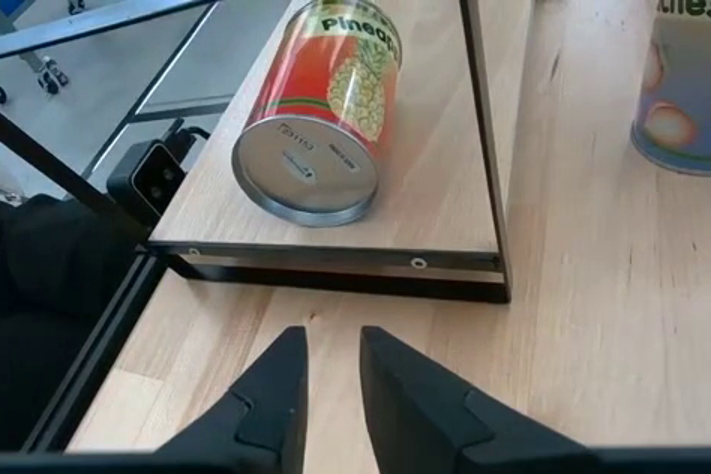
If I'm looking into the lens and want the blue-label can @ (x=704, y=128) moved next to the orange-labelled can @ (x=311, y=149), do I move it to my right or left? Right.
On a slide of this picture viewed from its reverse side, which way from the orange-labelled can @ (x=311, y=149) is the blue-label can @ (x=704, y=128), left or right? Left.
